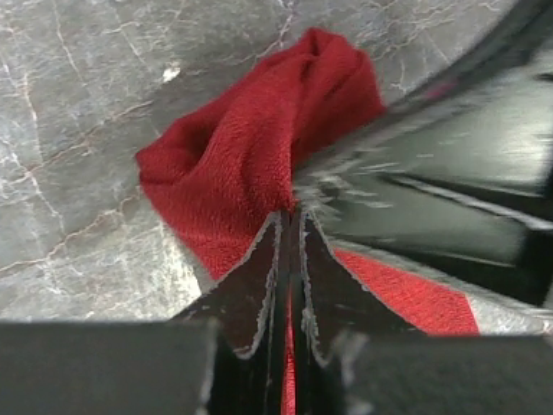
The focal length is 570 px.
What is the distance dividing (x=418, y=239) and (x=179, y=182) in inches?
2.60

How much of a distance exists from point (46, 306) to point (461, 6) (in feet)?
0.583

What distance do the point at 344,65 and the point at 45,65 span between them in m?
0.083

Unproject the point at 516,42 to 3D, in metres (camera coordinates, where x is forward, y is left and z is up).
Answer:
(0.129, -0.057, 0.039)

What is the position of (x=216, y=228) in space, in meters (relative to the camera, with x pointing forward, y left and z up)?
(0.155, 0.016, -0.005)

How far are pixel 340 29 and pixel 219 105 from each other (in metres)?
0.059

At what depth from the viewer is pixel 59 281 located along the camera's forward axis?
172 millimetres

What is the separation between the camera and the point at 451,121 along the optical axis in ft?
0.445

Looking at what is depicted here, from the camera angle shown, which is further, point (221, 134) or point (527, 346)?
point (221, 134)

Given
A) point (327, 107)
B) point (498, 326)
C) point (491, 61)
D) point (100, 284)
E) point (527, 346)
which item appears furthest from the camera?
point (498, 326)

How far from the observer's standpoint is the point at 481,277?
0.149 m

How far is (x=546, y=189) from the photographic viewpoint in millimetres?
141

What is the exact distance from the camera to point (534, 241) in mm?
148

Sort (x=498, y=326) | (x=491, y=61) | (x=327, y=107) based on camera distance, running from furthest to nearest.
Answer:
(x=498, y=326)
(x=327, y=107)
(x=491, y=61)

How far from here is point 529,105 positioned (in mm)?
131

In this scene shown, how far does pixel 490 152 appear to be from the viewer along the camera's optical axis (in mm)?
138

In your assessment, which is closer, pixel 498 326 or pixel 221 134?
pixel 221 134

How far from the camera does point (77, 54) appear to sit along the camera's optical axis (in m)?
0.156

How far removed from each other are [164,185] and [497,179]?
0.287 ft

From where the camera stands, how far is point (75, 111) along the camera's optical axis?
0.526ft

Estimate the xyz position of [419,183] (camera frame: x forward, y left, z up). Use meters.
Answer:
(0.144, -0.037, 0.006)

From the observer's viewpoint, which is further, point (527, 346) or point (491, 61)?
point (491, 61)

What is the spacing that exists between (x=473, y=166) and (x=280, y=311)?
7.6 centimetres
